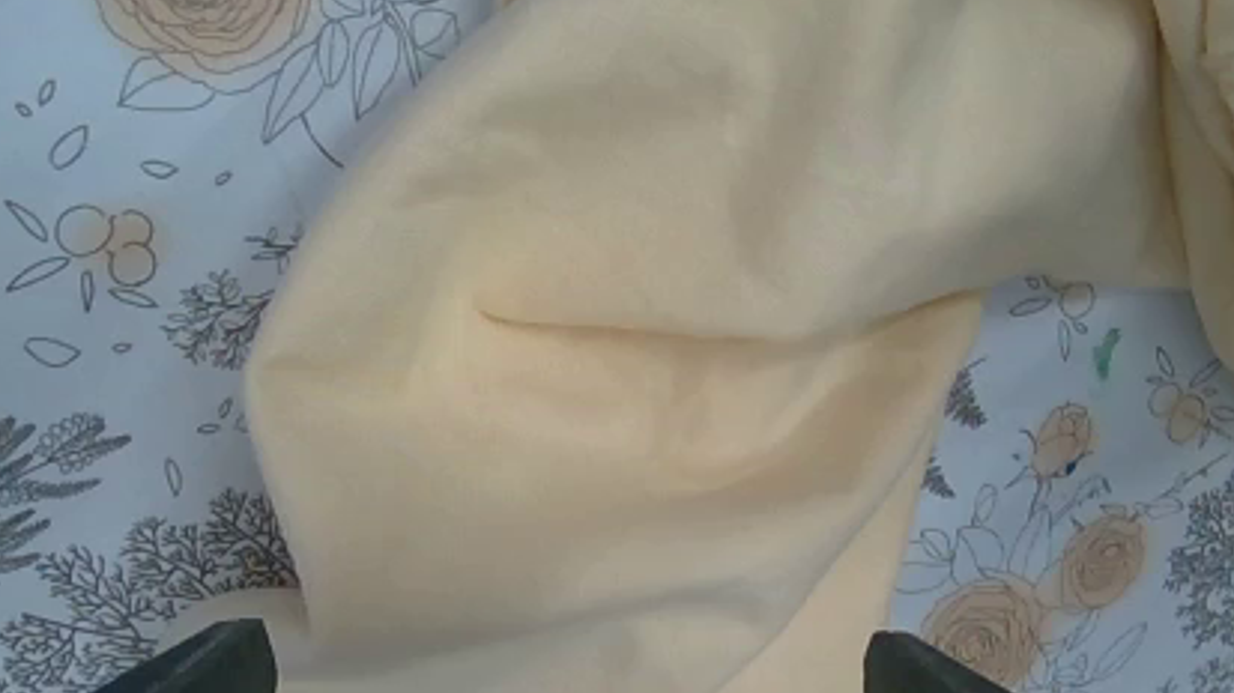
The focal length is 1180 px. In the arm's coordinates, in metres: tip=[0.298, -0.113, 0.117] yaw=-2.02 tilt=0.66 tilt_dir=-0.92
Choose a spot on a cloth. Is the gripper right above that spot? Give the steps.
Cloth: pixel (847, 55)
Going straight down, the gripper lands at: (473, 543)
Gap right in the image ≈ 0.060 m
Gap up in the image ≈ 0.076 m
Image right, in the arm's axes = (cos(yaw), sin(yaw)) = (cos(-2.02), sin(-2.02)) = (-0.434, -0.901)
Image up, in the arm's axes = (-sin(yaw), cos(yaw)) = (0.901, -0.434)
Move = gap right · image right + gap up · image up = 0.060 · (-0.434, -0.901) + 0.076 · (0.901, -0.434) = (0.042, -0.087) m
New position = tip + move = (0.298, -0.113) + (0.042, -0.087) = (0.340, -0.200) m
Distance to move = √(0.042² + (-0.087)²) = 0.097 m
Lined up (within 0.02 m)? 0.097 ≥ 0.02, so no
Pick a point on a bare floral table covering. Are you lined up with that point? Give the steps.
Bare floral table covering: pixel (16, 67)
Going straight down, the gripper lands at: (473, 543)
Gap right in the image ≈ -0.065 m
Gap up in the image ≈ 0.074 m
Image right, in the arm's axes = (cos(yaw), sin(yaw)) = (cos(-2.02), sin(-2.02)) = (-0.434, -0.901)
Image up, in the arm's axes = (-sin(yaw), cos(yaw)) = (0.901, -0.434)
Move = gap right · image right + gap up · image up = -0.065 · (-0.434, -0.901) + 0.074 · (0.901, -0.434) = (0.095, 0.026) m
New position = tip + move = (0.298, -0.113) + (0.095, 0.026) = (0.393, -0.087) m
Distance to move = √(0.095² + 0.026²) = 0.098 m
Lined up (within 0.02 m)? 0.098 ≥ 0.02, so no
